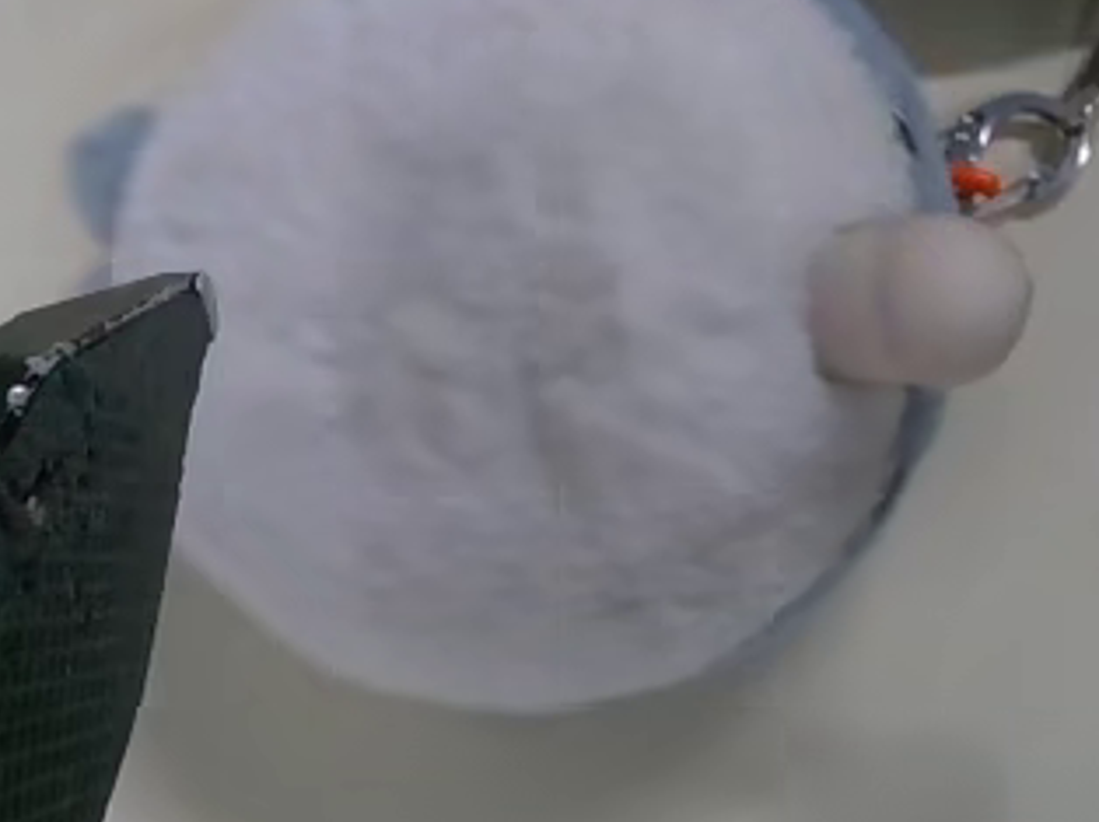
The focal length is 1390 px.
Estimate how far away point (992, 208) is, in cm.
15.5
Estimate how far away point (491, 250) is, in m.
0.122
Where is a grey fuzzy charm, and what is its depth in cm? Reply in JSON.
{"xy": [561, 313], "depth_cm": 12.0}
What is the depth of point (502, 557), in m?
0.123
